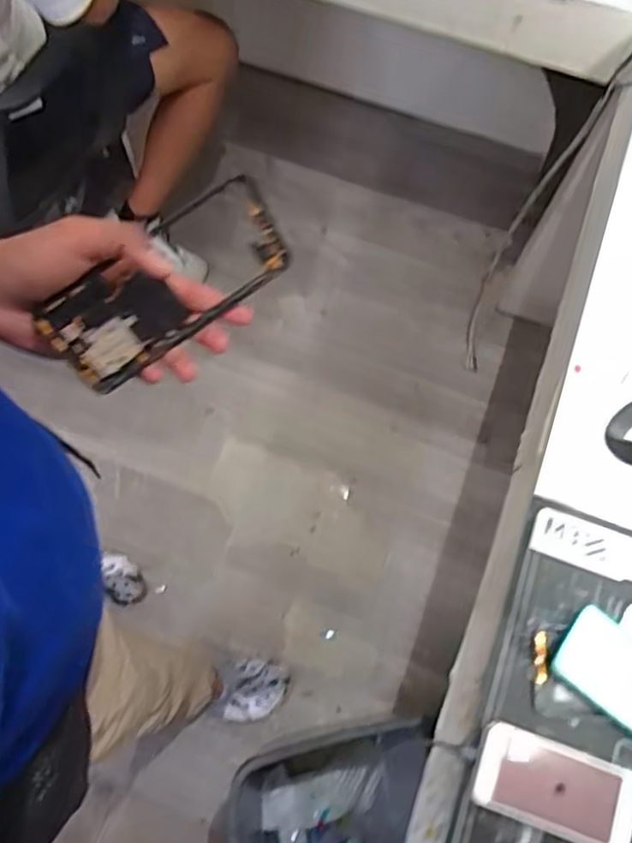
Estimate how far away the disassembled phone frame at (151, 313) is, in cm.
45.0
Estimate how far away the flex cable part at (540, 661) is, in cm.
61.7
